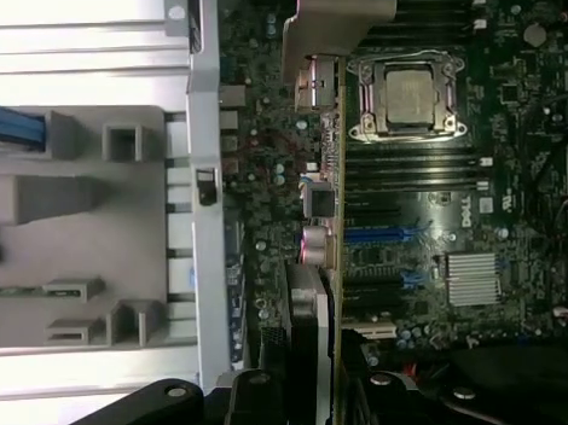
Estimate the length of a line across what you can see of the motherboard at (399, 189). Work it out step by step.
Actual span ≈ 26.2 cm
Edges: (392, 45), (407, 351)
Apparent span = √((407 - 392)² + (351 - 45)²) = 306 px
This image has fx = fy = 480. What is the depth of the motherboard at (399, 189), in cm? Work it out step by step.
Depth = focal length · actual span / apparent span = 480 · 26.2 / 306 = 41.1 cm
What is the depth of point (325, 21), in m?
0.116
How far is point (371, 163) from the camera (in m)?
0.405
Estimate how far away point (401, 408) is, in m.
0.094
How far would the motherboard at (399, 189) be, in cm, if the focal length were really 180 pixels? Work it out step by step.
Depth = focal length · actual span / apparent span = 180 · 26.2 / 306 = 15.4 cm
